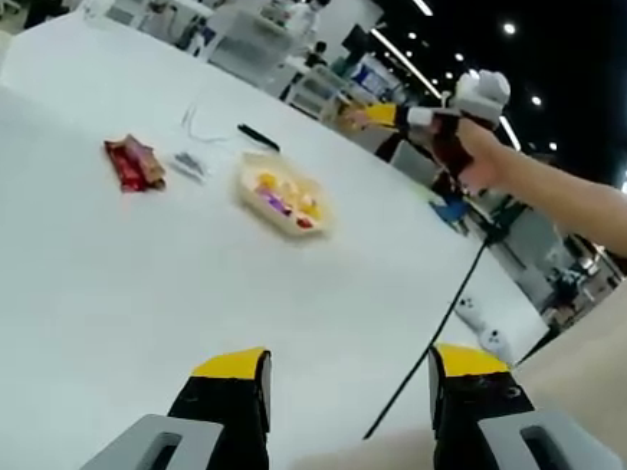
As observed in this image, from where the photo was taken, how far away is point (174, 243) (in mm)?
333

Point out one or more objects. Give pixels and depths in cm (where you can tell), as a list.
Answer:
- container [281,196]
- red packet [130,168]: 33.8 cm

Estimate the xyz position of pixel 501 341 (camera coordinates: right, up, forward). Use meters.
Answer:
(0.452, -0.276, 0.619)

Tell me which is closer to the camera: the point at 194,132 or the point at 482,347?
the point at 194,132

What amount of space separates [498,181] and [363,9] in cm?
556.3

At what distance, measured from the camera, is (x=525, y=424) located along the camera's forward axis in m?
0.05

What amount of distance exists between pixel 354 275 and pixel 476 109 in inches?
13.27

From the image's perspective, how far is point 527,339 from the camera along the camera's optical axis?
89.8cm

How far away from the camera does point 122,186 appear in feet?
1.07

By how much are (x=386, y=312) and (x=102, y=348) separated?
43.0 centimetres

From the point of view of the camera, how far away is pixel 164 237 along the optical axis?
12.90 inches

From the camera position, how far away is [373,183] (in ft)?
3.49

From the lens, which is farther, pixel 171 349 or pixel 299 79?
pixel 299 79

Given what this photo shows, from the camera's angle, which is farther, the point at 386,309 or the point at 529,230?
the point at 529,230

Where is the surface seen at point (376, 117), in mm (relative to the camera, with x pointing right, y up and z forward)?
(85, 162, 393)

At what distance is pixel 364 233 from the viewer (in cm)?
68.9

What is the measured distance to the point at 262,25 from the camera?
1.40 m

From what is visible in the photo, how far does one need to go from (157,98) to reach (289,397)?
0.59 meters
